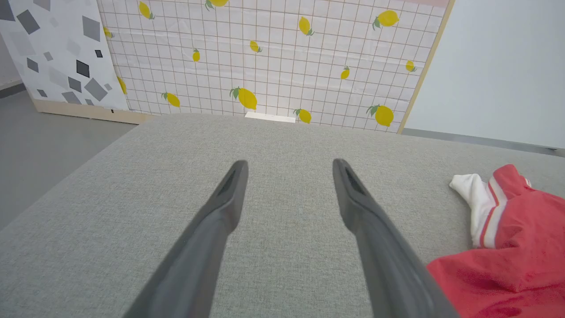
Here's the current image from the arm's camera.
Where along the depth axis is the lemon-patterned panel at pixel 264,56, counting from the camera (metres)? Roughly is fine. Close to 0.80 metres.
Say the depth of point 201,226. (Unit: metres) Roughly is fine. Approximately 0.07 metres.
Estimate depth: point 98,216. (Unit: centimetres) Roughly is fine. Looks like 22 centimetres.
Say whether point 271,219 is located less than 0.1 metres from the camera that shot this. no
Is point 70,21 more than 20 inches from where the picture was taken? yes
